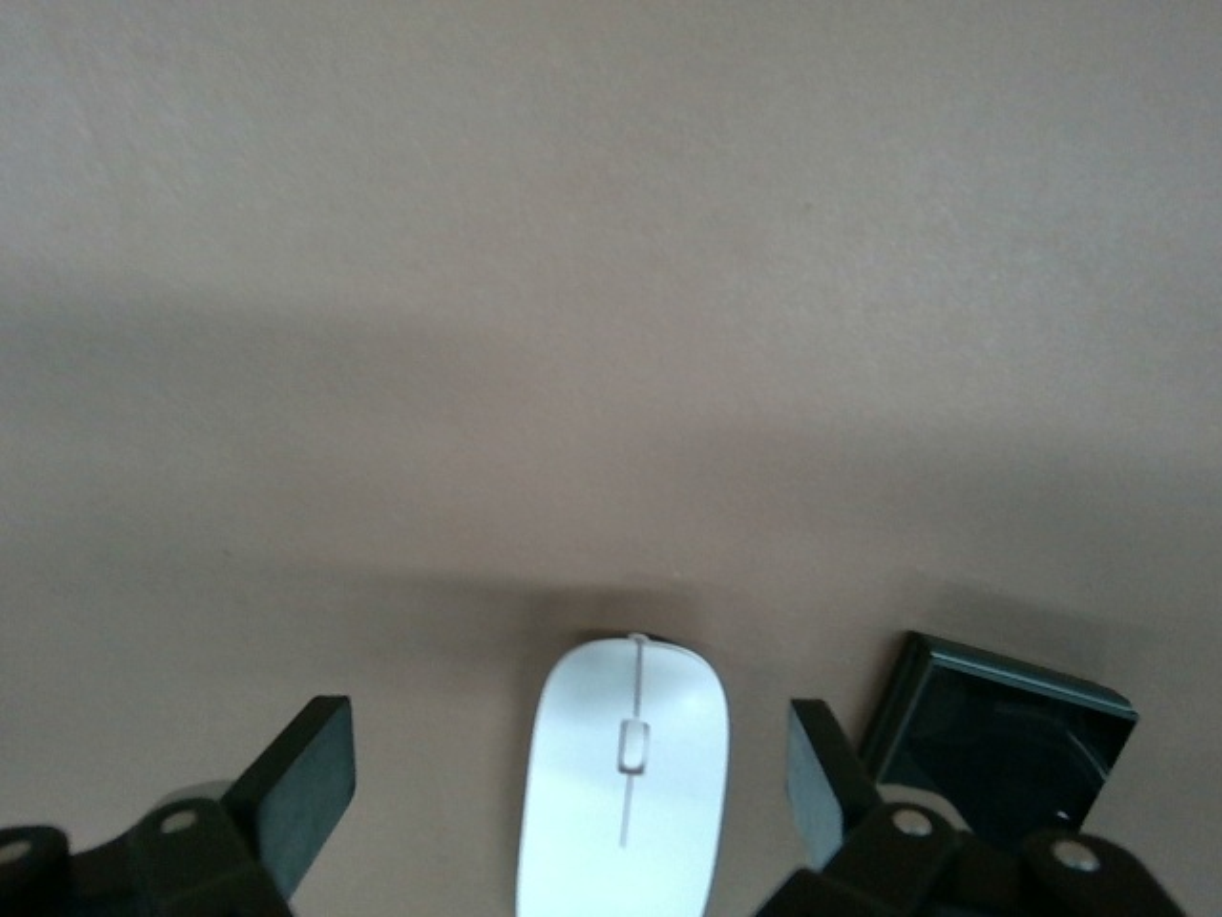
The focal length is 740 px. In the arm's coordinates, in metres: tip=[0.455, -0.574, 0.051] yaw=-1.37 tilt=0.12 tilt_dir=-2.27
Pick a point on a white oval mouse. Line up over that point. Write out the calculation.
White oval mouse: pixel (631, 746)
Spot straight below the gripper: (569, 675)
Gap right in the picture ≈ 0.015 m
Gap up in the picture ≈ -0.017 m
Picture right, in the arm's axes = (cos(yaw), sin(yaw)) = (cos(-1.37), sin(-1.37)) = (0.199, -0.980)
Picture up, in the arm's axes = (-sin(yaw), cos(yaw)) = (0.980, 0.199)
Move = gap right · picture right + gap up · picture up = 0.015 · (0.199, -0.980) + (-0.017) · (0.980, 0.199) = (-0.014, -0.018) m
Target = tip + move = (0.455, -0.574) + (-0.014, -0.018) = (0.441, -0.592) m
Length of the move = √((-0.014)² + (-0.018)²) = 0.023 m
Lined up before moving (within 0.02 m)? 0.023 ≥ 0.02, so no
